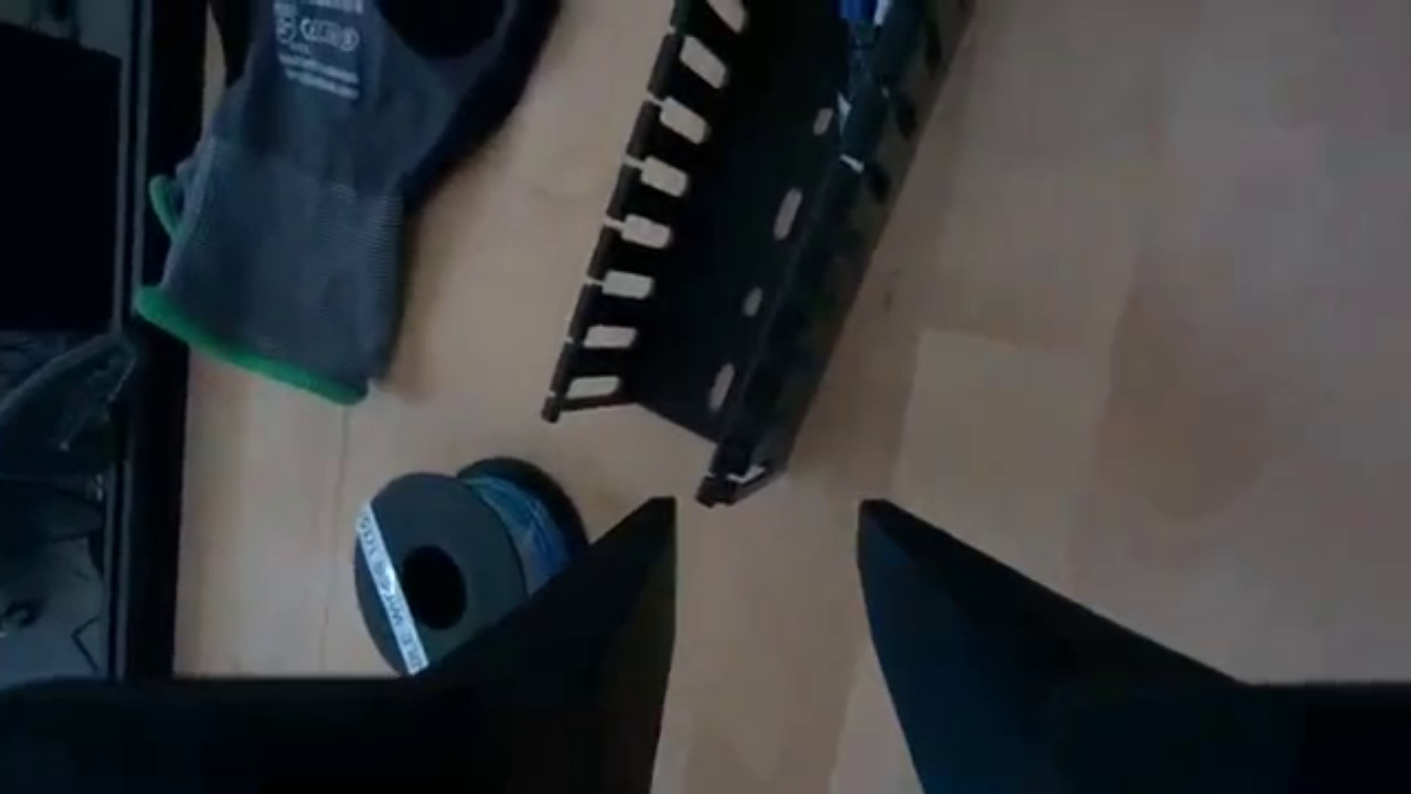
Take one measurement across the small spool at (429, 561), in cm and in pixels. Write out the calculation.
Real span ~ 7.0 cm
Edges: (361, 610), (548, 478)
Apparent span = sqrt((548 - 361)**2 + (610 - 478)**2) = 229 px
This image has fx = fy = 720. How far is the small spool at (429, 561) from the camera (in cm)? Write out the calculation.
Distance from the camera = focal length * real span / apparent span = 720 * 7.0 / 229 = 22.0 cm
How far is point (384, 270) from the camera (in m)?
0.24
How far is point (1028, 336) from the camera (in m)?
0.17
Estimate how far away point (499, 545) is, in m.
0.20
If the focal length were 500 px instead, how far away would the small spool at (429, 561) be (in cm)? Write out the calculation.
Distance from the camera = focal length * real span / apparent span = 500 * 7.0 / 229 = 15.3 cm
